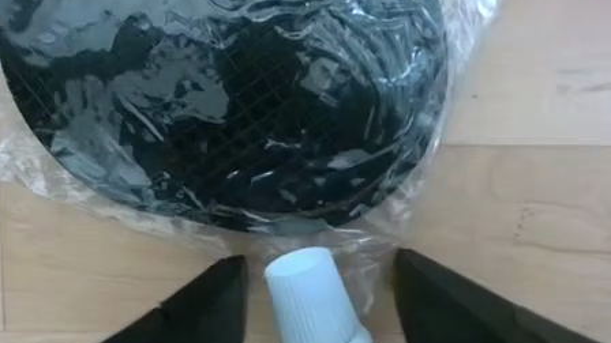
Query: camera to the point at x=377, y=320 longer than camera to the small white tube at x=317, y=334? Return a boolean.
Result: true
